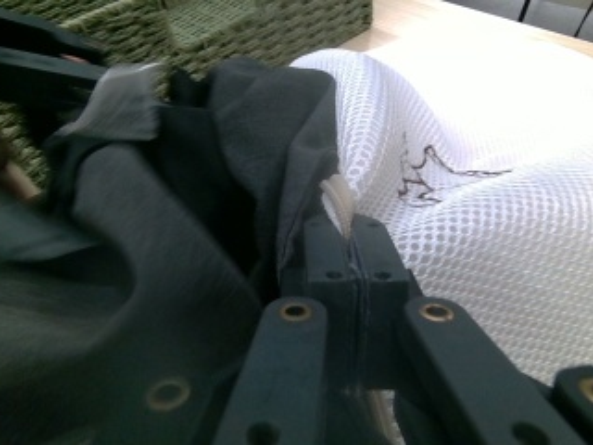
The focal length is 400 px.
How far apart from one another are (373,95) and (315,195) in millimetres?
60

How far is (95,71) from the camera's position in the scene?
16.6 centimetres

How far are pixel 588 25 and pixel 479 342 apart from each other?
1527 millimetres

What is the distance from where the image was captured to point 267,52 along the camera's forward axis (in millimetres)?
373

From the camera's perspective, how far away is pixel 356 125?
0.143 metres

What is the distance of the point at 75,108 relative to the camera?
0.546 ft

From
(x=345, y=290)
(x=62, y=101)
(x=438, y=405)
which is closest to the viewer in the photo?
(x=438, y=405)

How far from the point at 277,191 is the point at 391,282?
57 millimetres

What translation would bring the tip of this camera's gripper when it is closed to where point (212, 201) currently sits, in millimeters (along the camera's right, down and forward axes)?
(-40, -14, 28)

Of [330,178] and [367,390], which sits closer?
[367,390]

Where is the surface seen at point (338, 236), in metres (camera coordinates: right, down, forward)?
(0.010, 0.003, 0.096)

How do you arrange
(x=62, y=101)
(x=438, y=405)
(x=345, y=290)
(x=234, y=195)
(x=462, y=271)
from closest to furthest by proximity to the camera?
(x=438, y=405) → (x=345, y=290) → (x=462, y=271) → (x=234, y=195) → (x=62, y=101)

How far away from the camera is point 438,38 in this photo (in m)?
0.401

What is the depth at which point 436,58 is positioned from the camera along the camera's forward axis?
37.6 cm

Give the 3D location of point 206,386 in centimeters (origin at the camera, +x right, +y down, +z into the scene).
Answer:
(-1.3, 2.3, 5.8)

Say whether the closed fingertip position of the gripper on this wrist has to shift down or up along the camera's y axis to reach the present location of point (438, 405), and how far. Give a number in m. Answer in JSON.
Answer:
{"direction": "down", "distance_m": 0.020}

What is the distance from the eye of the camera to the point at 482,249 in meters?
0.118

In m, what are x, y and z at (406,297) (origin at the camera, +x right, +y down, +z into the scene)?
(0.021, 0.015, 0.078)

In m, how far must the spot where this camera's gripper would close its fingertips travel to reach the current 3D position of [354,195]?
0.021

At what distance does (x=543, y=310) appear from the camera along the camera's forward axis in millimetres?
123

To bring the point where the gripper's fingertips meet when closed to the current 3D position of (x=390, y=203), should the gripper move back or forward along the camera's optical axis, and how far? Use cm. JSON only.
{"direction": "forward", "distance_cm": 3.7}

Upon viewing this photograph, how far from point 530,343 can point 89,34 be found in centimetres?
31.1

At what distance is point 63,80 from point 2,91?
0.073ft

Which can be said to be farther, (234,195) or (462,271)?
(234,195)

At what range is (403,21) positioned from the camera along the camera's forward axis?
433 mm

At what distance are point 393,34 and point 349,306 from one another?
0.410 m
